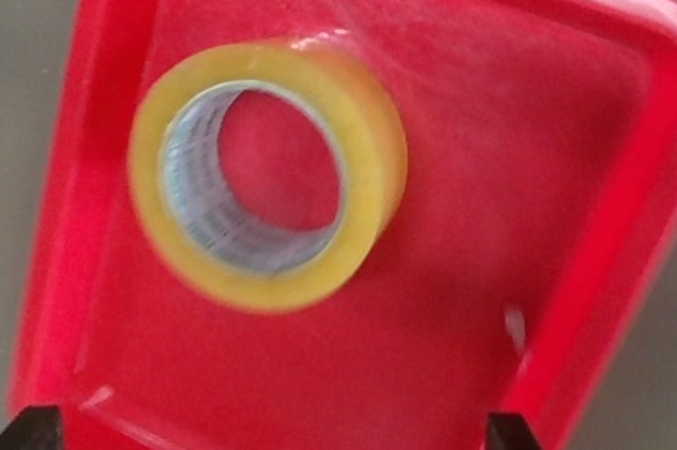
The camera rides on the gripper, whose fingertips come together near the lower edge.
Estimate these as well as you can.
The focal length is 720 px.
Q1. Lateral offset, tool tip to the tray at <622, 185>?
1: 0.13 m right
2: 0.13 m left
A1. 1

Q2. How far is the tray at <622, 185> beyond where the jaws currently end, along the gripper axis?
1: 0.03 m
2: 0.07 m
3: 0.13 m
A2. 3

Q3. Which ways, and how much each, should the gripper shift so its fingertips land on the tape at <270, 173>?
1: 0.02 m left, 0.03 m up and 0.19 m forward
2: 0.02 m left, 0.03 m down and 0.19 m forward
A3. 1

Q4. For alignment with the tray at <622, 185>, how much vertical motion in the tool frame does the gripper need?
1: 0.04 m up
2: 0.04 m down
A4. 1

